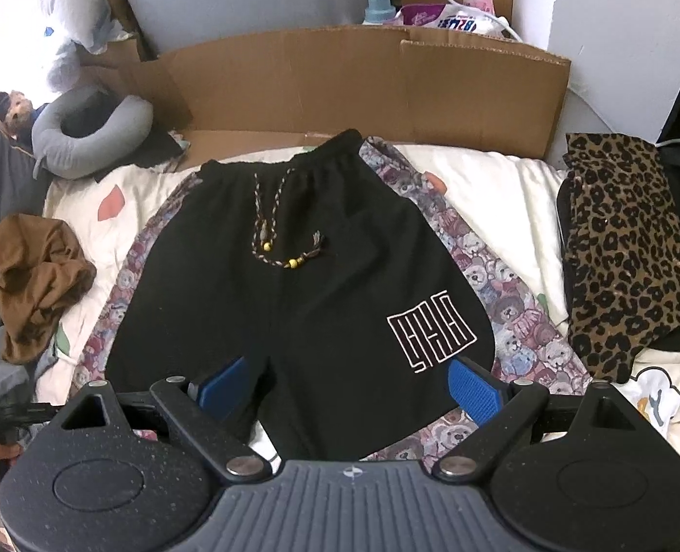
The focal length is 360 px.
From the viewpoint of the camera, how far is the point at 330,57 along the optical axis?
1.695 feet

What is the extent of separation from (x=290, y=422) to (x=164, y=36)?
767 mm

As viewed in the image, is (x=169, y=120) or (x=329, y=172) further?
(x=169, y=120)

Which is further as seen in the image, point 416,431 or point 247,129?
point 247,129

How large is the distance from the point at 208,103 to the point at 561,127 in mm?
701

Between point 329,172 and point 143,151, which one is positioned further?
point 143,151

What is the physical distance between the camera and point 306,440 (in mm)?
370

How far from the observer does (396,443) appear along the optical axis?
35.9cm

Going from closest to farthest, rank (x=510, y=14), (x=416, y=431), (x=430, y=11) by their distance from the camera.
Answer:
1. (x=416, y=431)
2. (x=430, y=11)
3. (x=510, y=14)

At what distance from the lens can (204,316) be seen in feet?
1.561

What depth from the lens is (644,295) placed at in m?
0.328

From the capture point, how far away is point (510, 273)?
420 mm

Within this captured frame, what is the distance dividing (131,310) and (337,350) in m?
0.343

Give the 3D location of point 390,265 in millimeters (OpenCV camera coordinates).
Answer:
(66, -14, 472)

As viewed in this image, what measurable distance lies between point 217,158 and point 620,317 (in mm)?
764

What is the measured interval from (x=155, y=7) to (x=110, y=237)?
18.87 inches

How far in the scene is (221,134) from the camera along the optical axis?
0.744 metres

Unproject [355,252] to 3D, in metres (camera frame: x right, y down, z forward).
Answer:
(0.021, -0.032, 0.487)

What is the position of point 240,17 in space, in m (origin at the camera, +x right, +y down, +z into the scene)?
(-0.188, -0.471, 0.517)

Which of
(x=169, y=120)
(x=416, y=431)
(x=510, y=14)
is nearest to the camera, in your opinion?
(x=416, y=431)

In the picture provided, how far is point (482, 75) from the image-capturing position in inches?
16.51

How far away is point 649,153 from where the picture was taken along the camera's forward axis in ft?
1.280

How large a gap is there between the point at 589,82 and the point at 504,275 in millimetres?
328
